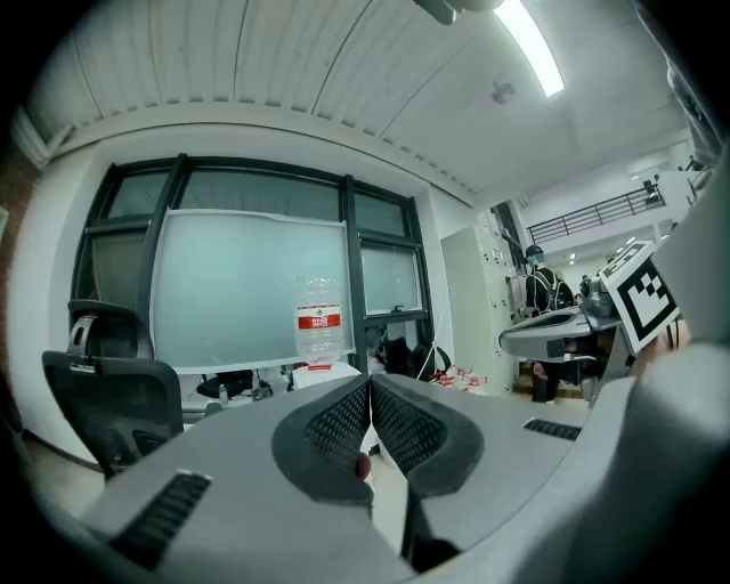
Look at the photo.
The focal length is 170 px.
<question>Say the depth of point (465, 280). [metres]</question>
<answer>Approximately 1.54 meters.</answer>
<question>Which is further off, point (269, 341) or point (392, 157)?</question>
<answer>Point (392, 157) is the farther one.</answer>
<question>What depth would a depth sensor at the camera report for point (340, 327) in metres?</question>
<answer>I'd estimate 0.79 meters.</answer>
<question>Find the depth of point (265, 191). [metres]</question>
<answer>I'd estimate 1.31 meters.</answer>
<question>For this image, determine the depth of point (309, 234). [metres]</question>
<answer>It's 1.42 meters away.</answer>
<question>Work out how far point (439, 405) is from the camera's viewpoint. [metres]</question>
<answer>Roughly 0.07 meters.</answer>
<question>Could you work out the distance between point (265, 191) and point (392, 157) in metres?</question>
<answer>approx 1.35 meters</answer>
